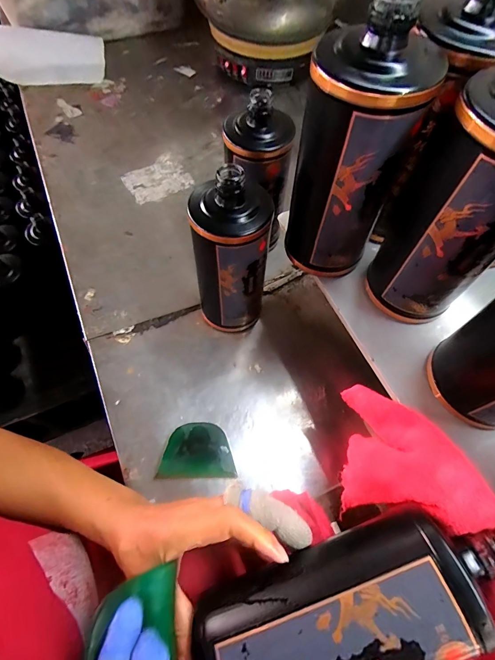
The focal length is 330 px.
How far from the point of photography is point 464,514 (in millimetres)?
209

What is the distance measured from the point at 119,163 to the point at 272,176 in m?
0.333

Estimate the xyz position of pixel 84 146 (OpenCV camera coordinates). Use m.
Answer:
(-0.288, -0.323, 0.594)

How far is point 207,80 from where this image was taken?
26.72 inches

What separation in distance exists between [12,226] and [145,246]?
1.406 ft

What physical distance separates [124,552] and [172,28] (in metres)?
1.060

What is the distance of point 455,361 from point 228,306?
0.226 m

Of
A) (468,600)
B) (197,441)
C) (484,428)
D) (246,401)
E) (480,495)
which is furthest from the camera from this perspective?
(246,401)

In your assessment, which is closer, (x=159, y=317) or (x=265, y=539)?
(x=265, y=539)

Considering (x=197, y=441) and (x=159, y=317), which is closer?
(x=197, y=441)

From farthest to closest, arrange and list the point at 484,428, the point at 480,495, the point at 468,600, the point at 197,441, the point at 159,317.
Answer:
the point at 159,317 → the point at 197,441 → the point at 484,428 → the point at 480,495 → the point at 468,600

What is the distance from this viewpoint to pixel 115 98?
663mm

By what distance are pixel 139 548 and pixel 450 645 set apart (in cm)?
19.7

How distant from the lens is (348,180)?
23.9cm

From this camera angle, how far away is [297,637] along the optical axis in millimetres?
183

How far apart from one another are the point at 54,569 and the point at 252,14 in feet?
2.735

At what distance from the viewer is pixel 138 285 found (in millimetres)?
464

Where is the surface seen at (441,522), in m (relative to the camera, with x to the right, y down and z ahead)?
(0.129, 0.128, 0.219)

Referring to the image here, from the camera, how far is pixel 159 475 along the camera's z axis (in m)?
0.340

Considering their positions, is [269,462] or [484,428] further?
[269,462]

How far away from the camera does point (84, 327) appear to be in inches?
16.44

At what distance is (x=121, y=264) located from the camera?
0.479 m

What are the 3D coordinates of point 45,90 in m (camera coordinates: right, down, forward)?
(-0.395, -0.467, 0.660)
